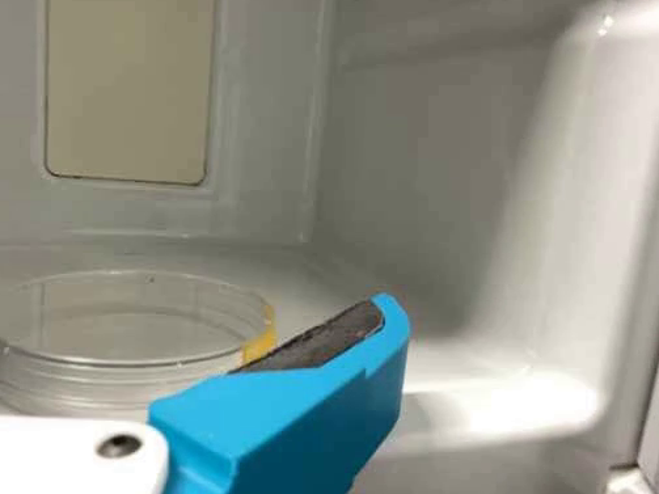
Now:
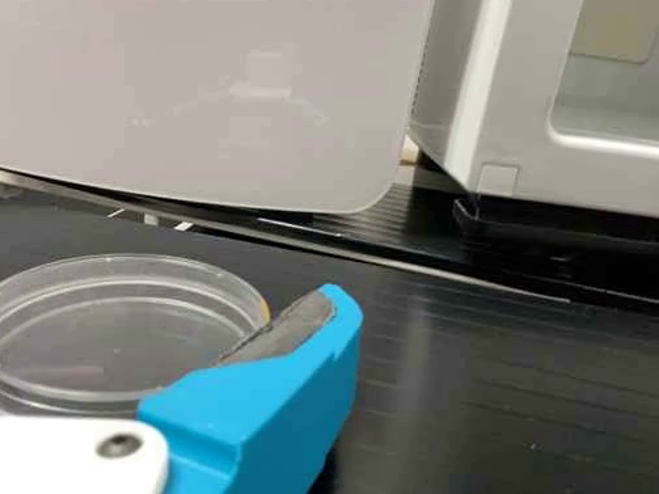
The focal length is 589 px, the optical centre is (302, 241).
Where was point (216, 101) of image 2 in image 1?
out of view
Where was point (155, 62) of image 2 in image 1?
out of view
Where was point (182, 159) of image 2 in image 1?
out of view
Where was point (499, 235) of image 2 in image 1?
out of view
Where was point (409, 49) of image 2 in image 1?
out of view
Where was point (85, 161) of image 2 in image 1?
out of view
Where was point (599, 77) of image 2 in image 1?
[127, 146]
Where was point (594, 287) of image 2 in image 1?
out of view
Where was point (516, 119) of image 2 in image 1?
out of view
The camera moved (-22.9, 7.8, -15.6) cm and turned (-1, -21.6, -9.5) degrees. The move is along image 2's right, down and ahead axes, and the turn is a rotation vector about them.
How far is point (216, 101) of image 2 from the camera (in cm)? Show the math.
In image 1: out of view, so can't triangulate
Depth by eye ≈ 33.9 cm
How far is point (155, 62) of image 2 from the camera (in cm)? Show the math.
In image 1: out of view, so can't triangulate
Depth by eye ≈ 33.3 cm
